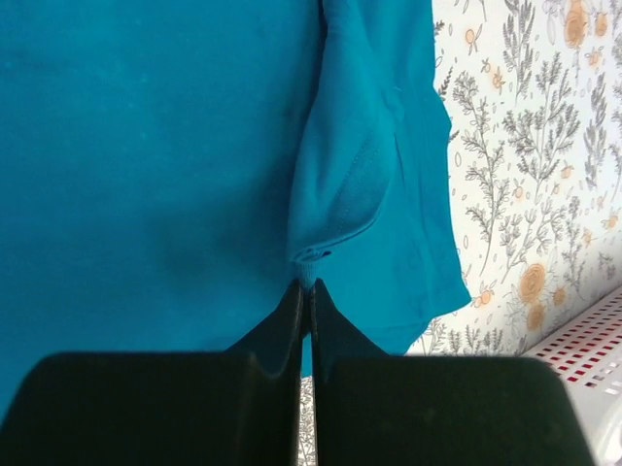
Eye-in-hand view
Q1. camera to point 570,309 distance pls
I need it in cm. Number only.
A1. 40.5

Q2. For point 581,67 and point 225,322, which is farther from the camera?
A2. point 581,67

Q3. Can you see whether point 460,102 or point 230,284 is farther from the camera?
A3. point 460,102

Q4. In this picture, how far from the camera is point 188,293? I need it in cm. Number only.
A4. 20.5

Q5. Give me the range from the camera to point 410,175. I need it in cm. Number only.
A5. 24.8

Q6. Compute the norm of the vector from point 581,67 to point 410,175. I need it in cm. Number only.
A6. 21.4

